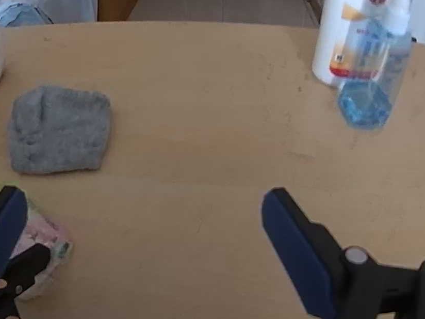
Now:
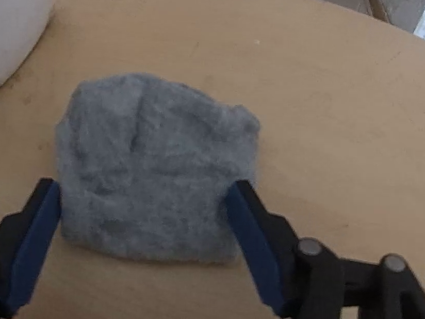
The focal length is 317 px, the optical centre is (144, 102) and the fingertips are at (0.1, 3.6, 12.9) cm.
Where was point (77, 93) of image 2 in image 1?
[15, 102]
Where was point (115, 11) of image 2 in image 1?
[42, 59]
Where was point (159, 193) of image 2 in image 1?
[56, 138]
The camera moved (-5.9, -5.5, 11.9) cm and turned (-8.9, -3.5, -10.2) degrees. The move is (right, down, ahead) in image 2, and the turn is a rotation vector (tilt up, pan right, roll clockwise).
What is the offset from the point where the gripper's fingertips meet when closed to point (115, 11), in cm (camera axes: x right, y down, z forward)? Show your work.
Match in image 1: (42, 59)
Lens distortion: too large to triangulate
Depth by eye ≈ 22.0 cm
Right of the camera ≈ -2.0 cm
Down from the camera ≈ -6.6 cm
Offset = (right, down, depth) − fingertips = (-2.0, -6.6, 22.0) − (0.1, 3.6, 12.9) = (-2.1, -10.2, 9.1) cm
Between the fingers? no
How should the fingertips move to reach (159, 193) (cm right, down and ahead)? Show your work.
Match in image 1: (56, 138)
Lens distortion: small
Without the rotation = (56, 138) rotated by (8.9, 3.5, 10.2) degrees = (76, 75)
Parallax in y = 75 − 193 = -118 px
Pixels from centre = 75 − 102 = -27 px
Depth = (focal length × move down − pixels from centre × move ahead) / parallax = (317 × (-5.5) − (-27) × 11.9) / (-118) = (-1743.5 − (-321.3)) / (-118) = -1422.2 / (-118) = 12.1 cm
Right of the camera = (x − centre x) × depth / focal length = (159 − 144) × 12.1 / 317 = 0.6 cm
Down from the camera = (y − centre y) × depth / focal length = (193 − 102) × 12.1 / 317 = 3.5 cm
Offset = (right, down, depth) − fingertips = (0.6, 3.5, 12.1) − (0.1, 3.6, 12.9) = (0.5, -0.1, -0.8) cm
Between the fingers? yes
